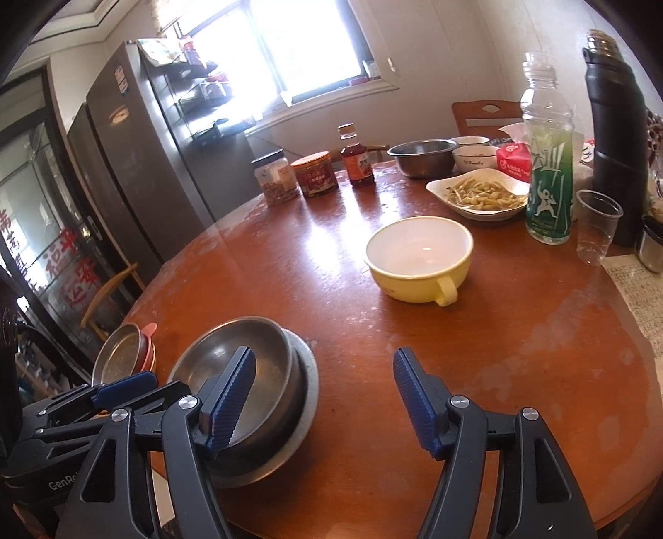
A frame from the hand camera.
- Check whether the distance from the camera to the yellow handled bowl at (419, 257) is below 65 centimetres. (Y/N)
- Y.
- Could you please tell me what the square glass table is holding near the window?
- The table is actually brown with a curved edge.
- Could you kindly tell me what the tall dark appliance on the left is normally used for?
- Keeping food and drinks cold.
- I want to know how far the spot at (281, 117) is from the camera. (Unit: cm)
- Roughly 124.4 centimetres.
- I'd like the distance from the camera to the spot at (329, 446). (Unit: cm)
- Roughly 16.2 centimetres.
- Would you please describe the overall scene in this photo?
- A robot's black grippers with blue pads reach over a glossy reddish-brown table in a home. The table holds various bowls, jars, bottles and a dish of food. Behind it are a tall dark refrigerator, a bright window and a glass door with red decorations.
